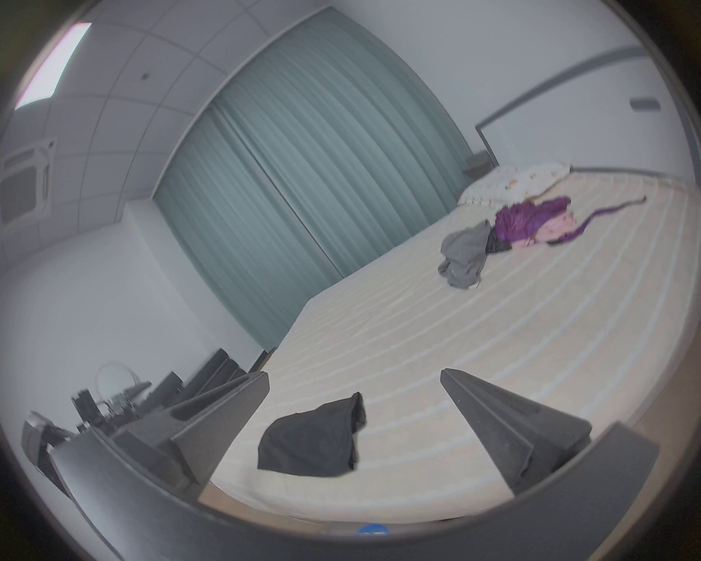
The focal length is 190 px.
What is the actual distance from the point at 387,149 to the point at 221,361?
2.84m

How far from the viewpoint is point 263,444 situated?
407 mm

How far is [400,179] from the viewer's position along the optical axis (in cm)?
149.6

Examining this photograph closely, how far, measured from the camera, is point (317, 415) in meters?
0.44

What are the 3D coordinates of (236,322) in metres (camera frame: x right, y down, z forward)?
(-1.555, 0.564, 2.335)

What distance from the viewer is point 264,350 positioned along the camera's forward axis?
98.00 inches

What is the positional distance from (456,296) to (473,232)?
0.798 ft

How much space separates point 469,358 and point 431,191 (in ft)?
5.16

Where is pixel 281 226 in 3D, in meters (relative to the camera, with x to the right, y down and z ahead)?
(-0.683, -0.545, 1.782)

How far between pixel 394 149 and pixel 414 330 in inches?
61.04

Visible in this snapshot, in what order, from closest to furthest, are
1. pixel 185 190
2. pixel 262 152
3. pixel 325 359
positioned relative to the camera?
1. pixel 325 359
2. pixel 262 152
3. pixel 185 190

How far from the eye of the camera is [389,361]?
48.7 cm

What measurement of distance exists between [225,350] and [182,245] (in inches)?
59.91

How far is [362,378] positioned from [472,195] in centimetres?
126.2

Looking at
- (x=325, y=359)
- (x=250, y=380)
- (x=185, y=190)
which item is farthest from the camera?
(x=185, y=190)

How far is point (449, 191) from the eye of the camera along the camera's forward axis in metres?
1.48

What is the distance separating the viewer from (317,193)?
1.62 metres

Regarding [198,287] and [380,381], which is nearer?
[380,381]

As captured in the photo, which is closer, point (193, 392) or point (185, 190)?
point (193, 392)

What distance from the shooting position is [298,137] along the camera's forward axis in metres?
1.44

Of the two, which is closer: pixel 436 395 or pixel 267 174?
pixel 436 395

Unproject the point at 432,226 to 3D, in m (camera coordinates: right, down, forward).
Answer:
(0.585, -0.385, 1.259)

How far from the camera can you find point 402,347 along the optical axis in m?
0.50
